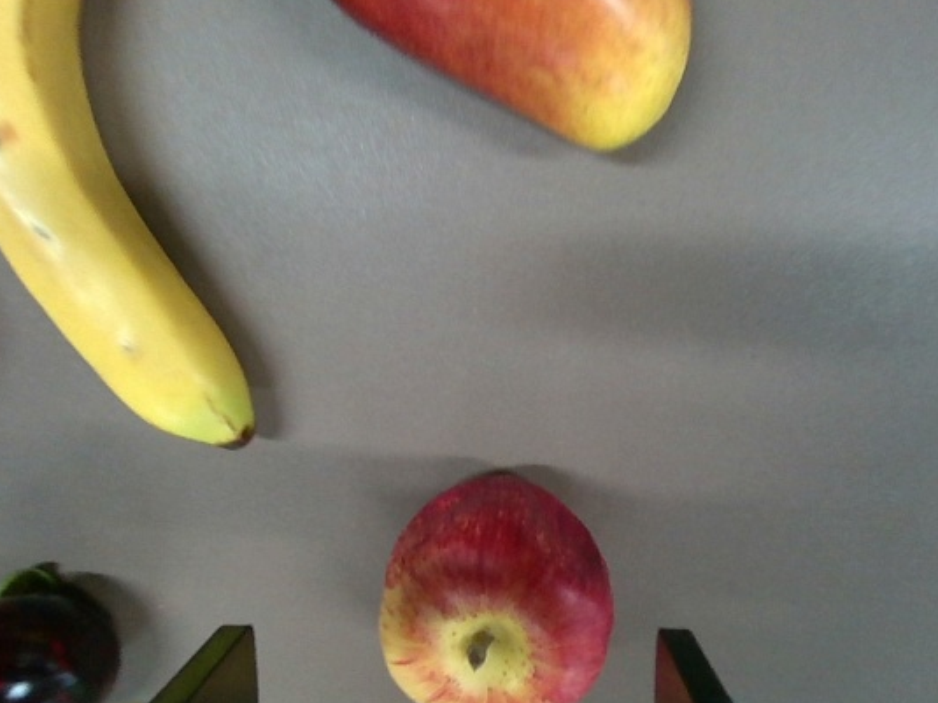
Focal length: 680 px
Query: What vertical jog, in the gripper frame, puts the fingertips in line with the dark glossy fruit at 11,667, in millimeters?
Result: down by 29 mm
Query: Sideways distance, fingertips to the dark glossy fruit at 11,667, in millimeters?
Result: left by 153 mm
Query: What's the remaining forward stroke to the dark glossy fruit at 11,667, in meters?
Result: approx. 0.06 m
